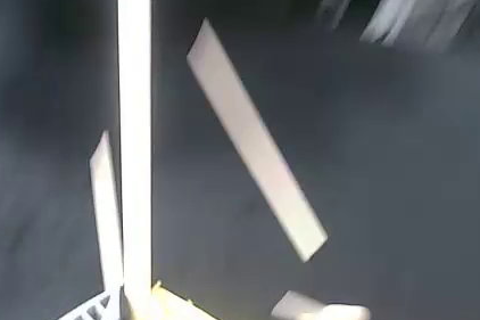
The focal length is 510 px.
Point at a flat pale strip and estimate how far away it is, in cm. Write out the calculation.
Location: (256, 140)
Opposite edges: (237, 150), (269, 133)
Span in pixels = sqrt((269 - 237)^2 + (150 - 133)^2) = 36 px
Physical span: about 3.2 cm
Depth = focal length * physical span / span in pixels = 510 * 3.2 / 36 = 45.3 cm
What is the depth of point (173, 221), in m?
0.402
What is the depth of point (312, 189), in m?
0.411
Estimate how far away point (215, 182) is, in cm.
41.6
